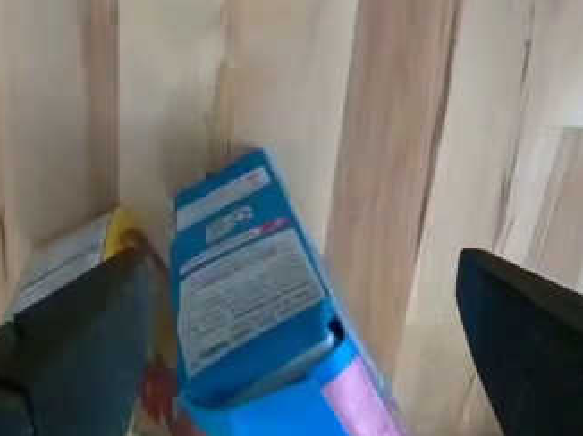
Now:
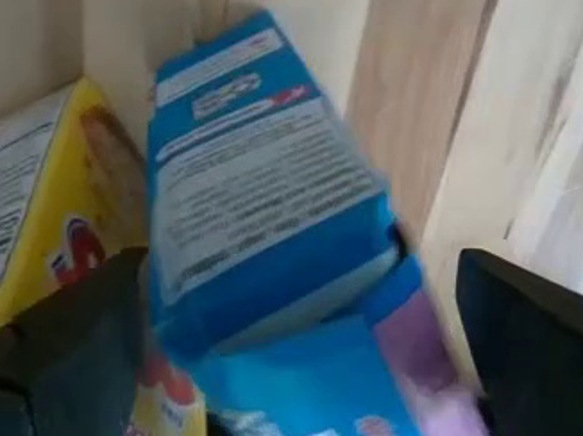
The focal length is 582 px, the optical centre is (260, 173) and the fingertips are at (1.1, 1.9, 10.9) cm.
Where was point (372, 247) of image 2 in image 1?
[319, 335]
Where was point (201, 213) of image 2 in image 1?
[212, 314]
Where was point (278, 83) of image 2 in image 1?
[265, 214]
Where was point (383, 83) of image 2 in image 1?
[357, 197]
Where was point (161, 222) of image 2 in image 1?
[184, 320]
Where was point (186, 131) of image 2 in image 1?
[200, 252]
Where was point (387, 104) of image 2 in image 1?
[362, 214]
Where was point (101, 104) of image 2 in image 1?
[134, 227]
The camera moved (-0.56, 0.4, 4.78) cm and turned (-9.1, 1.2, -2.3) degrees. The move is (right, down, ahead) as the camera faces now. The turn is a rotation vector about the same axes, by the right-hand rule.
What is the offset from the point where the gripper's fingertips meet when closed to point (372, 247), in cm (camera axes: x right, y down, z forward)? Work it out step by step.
In image 1: (319, 335)
Lens distortion: small
With the camera's turn undone = (319, 335) rotated by (9.1, -1.2, 2.3) degrees = (301, 241)
Disparity in x = 301 - 372 = -71 px
Pixels from centre = 301 - 260 = 41 px
Depth = (focal length * move right - pixels from centre * move ahead) / disparity = (582 * (-0.56) - 41 * 4.78) / (-71) = (-325.92 - 195.98) / (-71) = -521.9 / (-71) = 7.4 cm
Right of the camera = (x - centre x) * depth / focal length = (372 - 260) * 7.4 / 582 = 1.4 cm
Down from the camera = (y - centre y) * depth / focal length = (247 - 173) * 7.4 / 582 = 0.9 cm
Offset = (right, down, depth) - fingertips = (1.4, 0.9, 7.4) - (1.1, 1.9, 10.9) = (0.3, -1.0, -3.5) cm
Between the fingers? no
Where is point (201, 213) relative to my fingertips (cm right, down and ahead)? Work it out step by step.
In image 1: (212, 314)
Lens distortion: small
With the camera's turn undone = (212, 314) rotated by (9.1, -1.2, 2.3) degrees = (197, 217)
Disparity in x = 197 - 201 = -4 px, too small to triangulate
Depth: about 9.6 cm
Right of the camera = (x - centre x) * depth / focal length = (201 - 260) * 9.6 / 582 = -1.0 cm
Down from the camera = (y - centre y) * depth / focal length = (213 - 173) * 9.6 / 582 = 0.7 cm
Offset = (right, down, depth) - fingertips = (-1.0, 0.7, 9.6) - (1.1, 1.9, 10.9) = (-2.1, -1.2, -1.3) cm
Between the fingers? maybe
